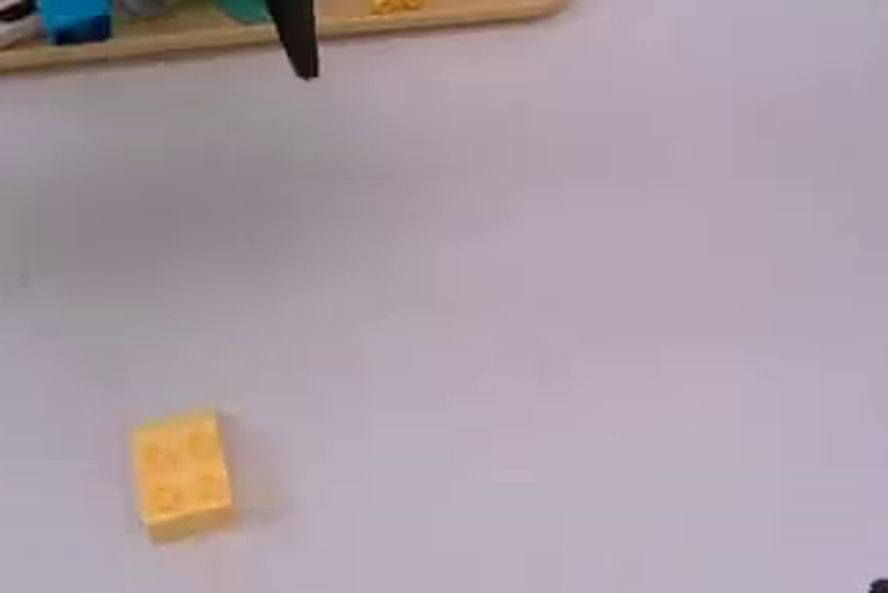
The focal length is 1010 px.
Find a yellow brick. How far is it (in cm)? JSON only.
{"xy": [183, 491], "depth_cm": 35.5}
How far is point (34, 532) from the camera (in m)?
0.365
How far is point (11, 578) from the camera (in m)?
0.355
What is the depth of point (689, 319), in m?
0.426
